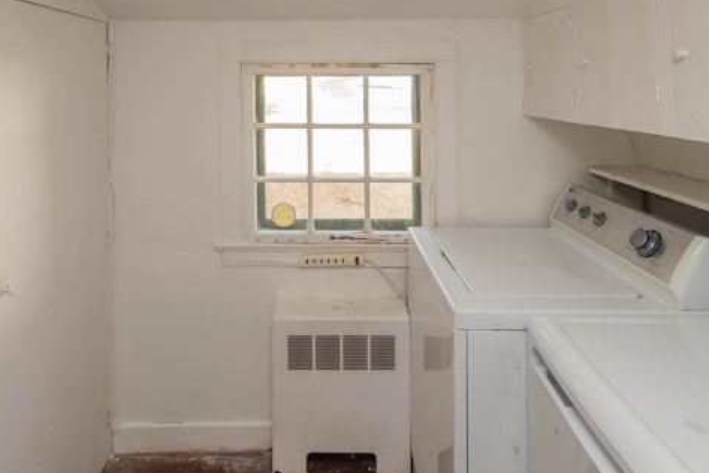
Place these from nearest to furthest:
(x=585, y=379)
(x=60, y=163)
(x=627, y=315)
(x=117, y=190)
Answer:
(x=585, y=379) → (x=627, y=315) → (x=60, y=163) → (x=117, y=190)

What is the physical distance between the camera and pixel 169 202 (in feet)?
8.93

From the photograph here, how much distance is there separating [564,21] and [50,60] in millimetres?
1659

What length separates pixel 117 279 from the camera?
2.72 metres

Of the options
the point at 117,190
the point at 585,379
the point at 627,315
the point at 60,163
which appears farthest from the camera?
the point at 117,190

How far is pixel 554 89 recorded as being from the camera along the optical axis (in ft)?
7.53

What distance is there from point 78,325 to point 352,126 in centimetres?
135

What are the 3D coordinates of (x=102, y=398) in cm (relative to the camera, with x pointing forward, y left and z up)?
(260, 102, -66)

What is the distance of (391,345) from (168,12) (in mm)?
1564

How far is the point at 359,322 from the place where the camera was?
2515 mm

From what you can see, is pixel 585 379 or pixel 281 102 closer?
pixel 585 379

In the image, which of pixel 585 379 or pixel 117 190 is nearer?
pixel 585 379

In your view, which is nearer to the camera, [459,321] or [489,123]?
[459,321]

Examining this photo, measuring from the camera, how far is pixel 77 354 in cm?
230

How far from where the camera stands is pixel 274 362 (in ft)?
8.21

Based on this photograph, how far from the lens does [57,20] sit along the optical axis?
2.10 metres

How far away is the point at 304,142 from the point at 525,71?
955 mm

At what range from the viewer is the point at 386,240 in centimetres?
277

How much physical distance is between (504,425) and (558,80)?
1.24 m

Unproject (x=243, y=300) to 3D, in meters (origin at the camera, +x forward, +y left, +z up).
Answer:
(2.76, 0.48, -0.27)

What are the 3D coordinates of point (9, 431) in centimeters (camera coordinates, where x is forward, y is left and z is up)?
(176, 95, -54)

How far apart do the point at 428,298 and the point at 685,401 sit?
98 centimetres

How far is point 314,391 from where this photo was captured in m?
2.50
